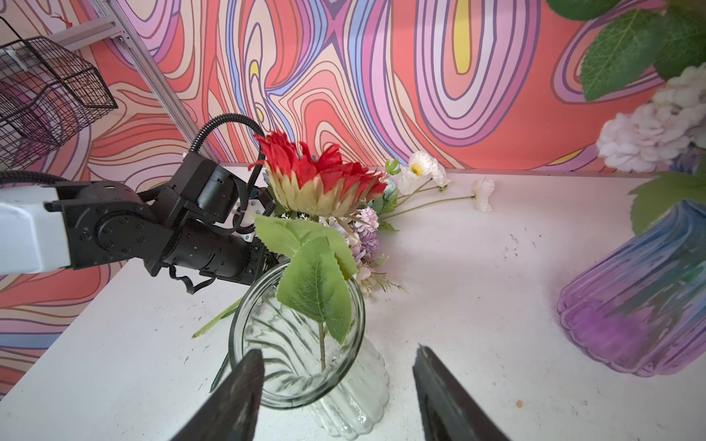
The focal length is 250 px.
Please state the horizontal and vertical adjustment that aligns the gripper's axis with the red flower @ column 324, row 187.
left: 6 millimeters, up: 40 millimeters

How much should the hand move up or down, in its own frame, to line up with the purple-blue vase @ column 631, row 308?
down: 88 millimeters

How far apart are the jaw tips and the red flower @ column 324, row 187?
81 millimeters

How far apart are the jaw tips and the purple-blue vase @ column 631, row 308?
314 millimeters

